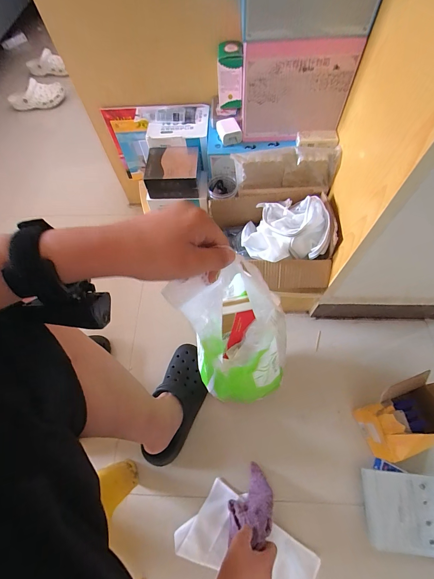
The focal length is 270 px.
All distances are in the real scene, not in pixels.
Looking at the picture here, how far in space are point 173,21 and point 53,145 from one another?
1.153 m

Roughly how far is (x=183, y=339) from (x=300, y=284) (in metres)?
0.355

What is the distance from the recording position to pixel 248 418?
2.141 ft

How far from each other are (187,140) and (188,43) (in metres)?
0.169

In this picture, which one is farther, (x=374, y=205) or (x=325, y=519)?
(x=325, y=519)

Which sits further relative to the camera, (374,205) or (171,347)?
(171,347)

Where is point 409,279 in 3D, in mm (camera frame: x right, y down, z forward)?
(450, -24, 631)

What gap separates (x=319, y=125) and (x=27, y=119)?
1.330 metres

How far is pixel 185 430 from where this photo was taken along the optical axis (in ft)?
1.997

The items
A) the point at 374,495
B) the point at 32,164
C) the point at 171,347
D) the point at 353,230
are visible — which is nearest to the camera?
the point at 353,230

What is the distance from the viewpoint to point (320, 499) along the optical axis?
1.861 feet

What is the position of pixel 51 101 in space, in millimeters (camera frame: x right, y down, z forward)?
(-716, -809, 1163)

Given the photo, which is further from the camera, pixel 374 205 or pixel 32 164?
pixel 32 164

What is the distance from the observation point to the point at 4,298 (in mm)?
211

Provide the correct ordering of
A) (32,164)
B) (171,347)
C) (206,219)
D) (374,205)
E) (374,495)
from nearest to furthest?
(206,219) < (374,205) < (374,495) < (171,347) < (32,164)

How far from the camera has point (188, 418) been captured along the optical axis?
24.20 inches

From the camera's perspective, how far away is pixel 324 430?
61.4 centimetres

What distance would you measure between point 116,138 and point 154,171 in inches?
8.18

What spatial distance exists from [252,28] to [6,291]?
498mm

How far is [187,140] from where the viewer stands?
62.2cm

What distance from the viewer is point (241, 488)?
1.887 ft

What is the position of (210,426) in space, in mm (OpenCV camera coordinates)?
(-17, 331, 653)

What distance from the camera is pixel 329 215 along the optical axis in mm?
542
